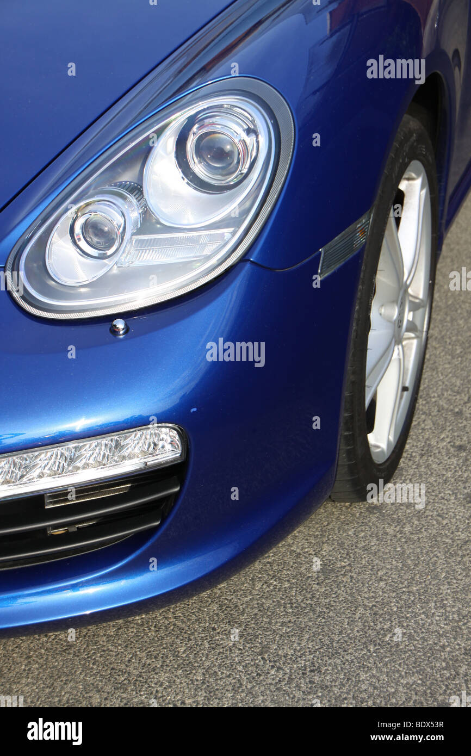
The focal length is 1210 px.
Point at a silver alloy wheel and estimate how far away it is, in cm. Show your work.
Pixel: (399, 312)
Edge pixels: (381, 462), (417, 160)
Apparent size = √((417 - 381)² + (462 - 160)²) = 304 px
Physical size ≈ 47.7 cm
Distance = focal length · physical size / apparent size = 1210 · 47.7 / 304 = 189.9 cm
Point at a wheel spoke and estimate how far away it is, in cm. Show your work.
Pixel: (388, 404)
Edge pixels: (383, 456), (400, 344)
Apparent size = √((400 - 383)² + (456 - 344)²) = 113 px
Physical size ≈ 17.8 cm
Distance = focal length · physical size / apparent size = 1210 · 17.8 / 113 = 190.6 cm
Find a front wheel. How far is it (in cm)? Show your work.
Pixel: (391, 317)
Edge pixels: (361, 499), (419, 124)
Apparent size = √((419 - 361)² + (499 - 124)²) = 379 px
Physical size ≈ 58.0 cm
Distance = focal length · physical size / apparent size = 1210 · 58.0 / 379 = 185.2 cm
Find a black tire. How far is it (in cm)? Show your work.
Pixel: (354, 393)
Edge pixels: (352, 499), (412, 118)
Apparent size = √((412 - 352)² + (499 - 118)²) = 386 px
Physical size ≈ 53.9 cm
Distance = focal length · physical size / apparent size = 1210 · 53.9 / 386 = 169.0 cm
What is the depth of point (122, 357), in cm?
144.7
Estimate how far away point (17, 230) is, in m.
1.51
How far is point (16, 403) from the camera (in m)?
1.44
